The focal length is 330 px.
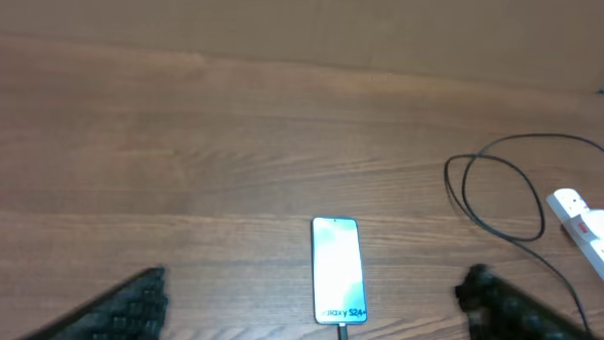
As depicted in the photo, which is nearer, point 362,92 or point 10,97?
point 10,97

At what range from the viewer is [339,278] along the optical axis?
49.4 centimetres

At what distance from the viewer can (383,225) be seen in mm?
562

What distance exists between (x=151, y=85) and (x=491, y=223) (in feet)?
2.250

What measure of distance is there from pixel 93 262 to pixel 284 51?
531mm

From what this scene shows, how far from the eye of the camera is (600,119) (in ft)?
2.795

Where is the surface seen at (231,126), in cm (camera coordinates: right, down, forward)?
(-13.0, -7.9, 61.3)

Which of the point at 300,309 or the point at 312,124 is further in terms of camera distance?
the point at 312,124

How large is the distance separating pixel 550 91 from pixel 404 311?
2.491 ft

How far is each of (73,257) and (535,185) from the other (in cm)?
83.2

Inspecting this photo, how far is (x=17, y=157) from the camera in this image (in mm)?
505

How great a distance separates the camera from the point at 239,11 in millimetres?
642

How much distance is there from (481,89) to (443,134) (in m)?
0.218

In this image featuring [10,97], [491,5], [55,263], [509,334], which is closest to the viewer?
[509,334]

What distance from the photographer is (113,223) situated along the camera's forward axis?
481mm

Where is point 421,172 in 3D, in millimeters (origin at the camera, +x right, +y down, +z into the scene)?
(231, 4, 641)

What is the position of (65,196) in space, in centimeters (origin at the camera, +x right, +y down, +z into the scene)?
(-34.9, 3.9, 48.7)

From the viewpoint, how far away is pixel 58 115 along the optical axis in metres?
0.557

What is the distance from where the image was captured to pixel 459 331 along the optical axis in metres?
0.491

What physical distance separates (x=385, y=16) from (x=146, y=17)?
18.53 inches

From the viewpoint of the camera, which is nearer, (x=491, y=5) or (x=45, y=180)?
(x=45, y=180)

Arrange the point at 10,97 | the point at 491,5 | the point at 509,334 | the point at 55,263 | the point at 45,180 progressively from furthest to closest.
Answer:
1. the point at 491,5
2. the point at 10,97
3. the point at 45,180
4. the point at 55,263
5. the point at 509,334

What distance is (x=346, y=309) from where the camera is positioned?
18.58 inches
